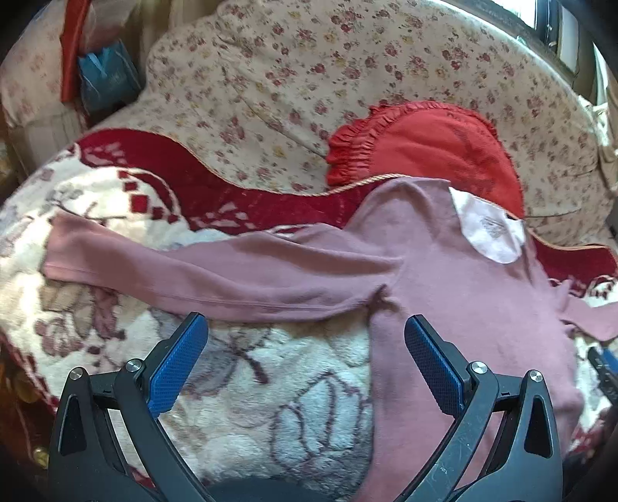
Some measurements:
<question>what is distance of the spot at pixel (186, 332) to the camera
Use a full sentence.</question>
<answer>The picture puts the spot at pixel (186, 332) at a depth of 9.1 cm.</answer>
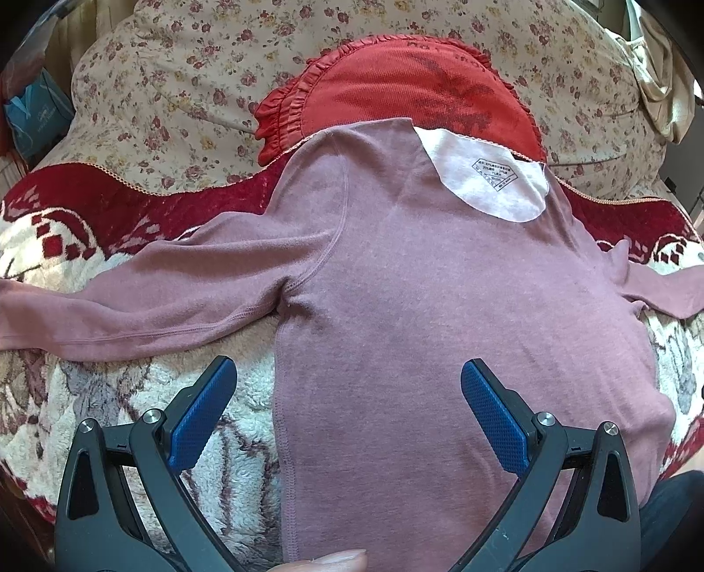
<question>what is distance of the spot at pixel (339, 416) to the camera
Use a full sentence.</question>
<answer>The picture puts the spot at pixel (339, 416) at a depth of 12.5 cm.</answer>
